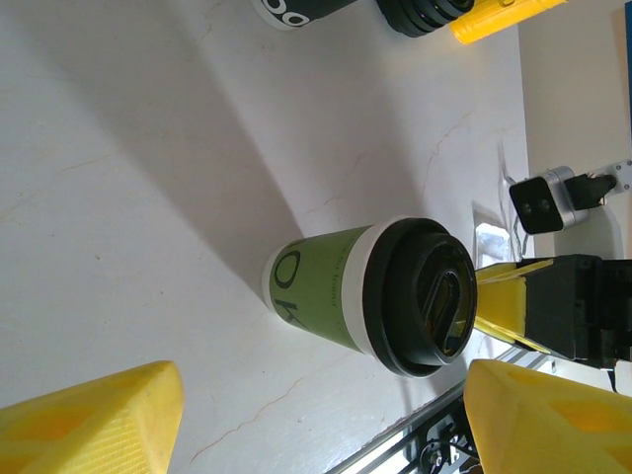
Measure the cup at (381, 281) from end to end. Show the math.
True span ≈ 12.5 cm
Edges: (295, 241), (472, 324)
Span in the image = sqrt((472 - 295)^2 + (324 - 241)^2) = 195 px
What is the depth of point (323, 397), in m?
0.322
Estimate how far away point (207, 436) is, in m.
0.254
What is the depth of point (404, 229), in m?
0.211
